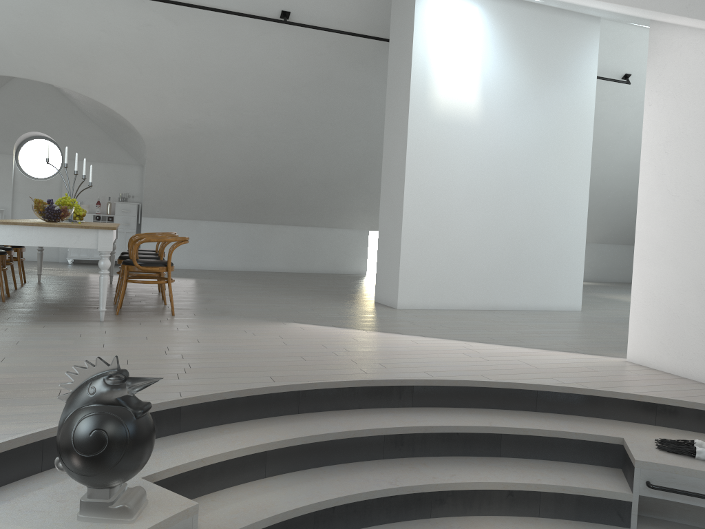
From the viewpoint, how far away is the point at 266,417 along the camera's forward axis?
3.35m

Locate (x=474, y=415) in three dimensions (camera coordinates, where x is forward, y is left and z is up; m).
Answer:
(3.62, -0.73, -1.01)

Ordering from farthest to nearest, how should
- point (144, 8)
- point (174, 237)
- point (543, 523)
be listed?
point (144, 8) → point (174, 237) → point (543, 523)

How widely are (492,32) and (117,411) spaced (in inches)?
262

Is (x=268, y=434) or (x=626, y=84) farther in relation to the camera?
(x=626, y=84)

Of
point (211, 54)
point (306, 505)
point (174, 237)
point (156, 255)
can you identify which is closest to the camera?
point (306, 505)

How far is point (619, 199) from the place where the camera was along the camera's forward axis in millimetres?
12982

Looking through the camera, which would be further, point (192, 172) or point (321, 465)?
point (192, 172)

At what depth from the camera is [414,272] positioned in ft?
23.5

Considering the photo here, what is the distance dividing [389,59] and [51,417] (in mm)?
6143

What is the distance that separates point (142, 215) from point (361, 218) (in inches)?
161

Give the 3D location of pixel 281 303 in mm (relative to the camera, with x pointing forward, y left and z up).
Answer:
(7021, 812, -658)

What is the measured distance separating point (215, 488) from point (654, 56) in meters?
4.25

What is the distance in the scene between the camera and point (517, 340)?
17.6ft

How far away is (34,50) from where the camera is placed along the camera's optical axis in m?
7.77

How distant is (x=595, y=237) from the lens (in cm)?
1420

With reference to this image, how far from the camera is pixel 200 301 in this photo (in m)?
6.79

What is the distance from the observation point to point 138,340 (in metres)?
4.41

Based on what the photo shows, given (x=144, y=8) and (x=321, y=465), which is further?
(x=144, y=8)

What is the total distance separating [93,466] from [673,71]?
4.45m

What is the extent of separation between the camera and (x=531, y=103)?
7.63 m

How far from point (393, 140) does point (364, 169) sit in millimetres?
3390

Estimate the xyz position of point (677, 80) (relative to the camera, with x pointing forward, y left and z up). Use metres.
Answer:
(4.38, -2.33, 1.19)
